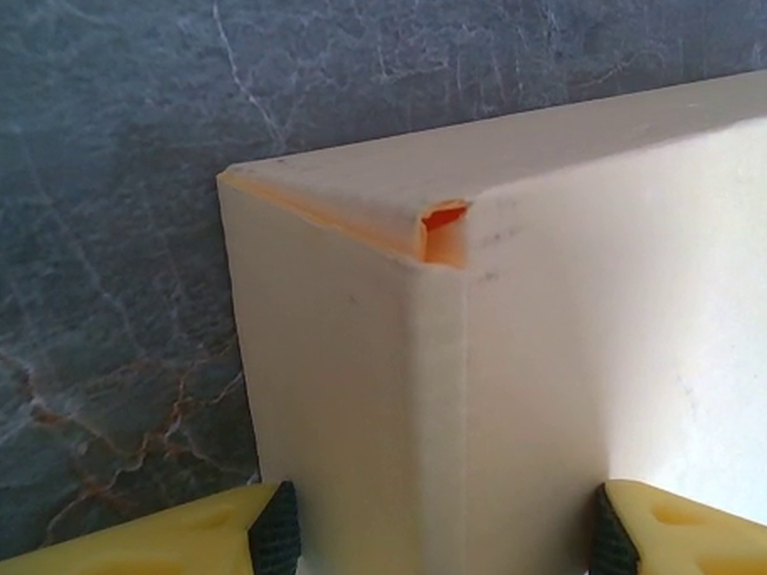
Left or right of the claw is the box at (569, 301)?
right
